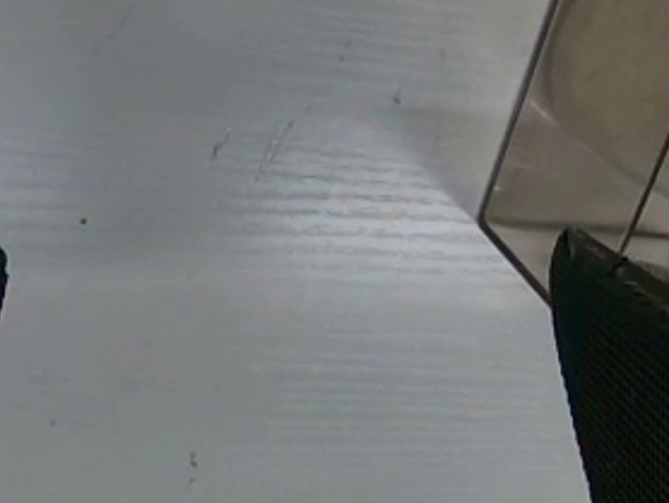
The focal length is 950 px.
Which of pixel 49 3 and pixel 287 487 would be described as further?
pixel 287 487

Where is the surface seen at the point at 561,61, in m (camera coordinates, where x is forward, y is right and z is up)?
(0.256, 0.062, 0.052)

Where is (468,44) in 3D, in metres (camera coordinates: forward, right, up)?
(0.248, 0.035, 0.055)

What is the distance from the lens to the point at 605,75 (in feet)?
0.799

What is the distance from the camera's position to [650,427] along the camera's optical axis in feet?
0.351

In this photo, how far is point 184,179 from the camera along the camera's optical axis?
0.240 meters

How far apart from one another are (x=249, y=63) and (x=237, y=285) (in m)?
0.064

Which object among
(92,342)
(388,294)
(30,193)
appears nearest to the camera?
(30,193)

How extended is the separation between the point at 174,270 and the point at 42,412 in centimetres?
5.4

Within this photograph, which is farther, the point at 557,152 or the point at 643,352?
the point at 557,152

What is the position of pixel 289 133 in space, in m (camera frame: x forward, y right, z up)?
(0.244, -0.012, 0.031)

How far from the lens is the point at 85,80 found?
21.8 centimetres

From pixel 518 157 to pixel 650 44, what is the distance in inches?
2.15

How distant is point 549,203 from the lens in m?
0.284

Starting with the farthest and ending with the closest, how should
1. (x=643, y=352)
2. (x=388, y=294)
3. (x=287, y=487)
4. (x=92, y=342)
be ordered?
(x=287, y=487)
(x=388, y=294)
(x=92, y=342)
(x=643, y=352)

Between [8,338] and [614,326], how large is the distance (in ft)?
0.577

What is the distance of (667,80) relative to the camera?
222 mm

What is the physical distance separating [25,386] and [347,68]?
0.396 feet

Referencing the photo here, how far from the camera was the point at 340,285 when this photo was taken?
0.274 meters

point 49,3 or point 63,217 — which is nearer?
point 49,3

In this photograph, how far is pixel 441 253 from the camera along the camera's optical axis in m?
0.281

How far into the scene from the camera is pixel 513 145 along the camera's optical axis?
269 millimetres

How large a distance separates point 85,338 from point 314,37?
0.329 ft
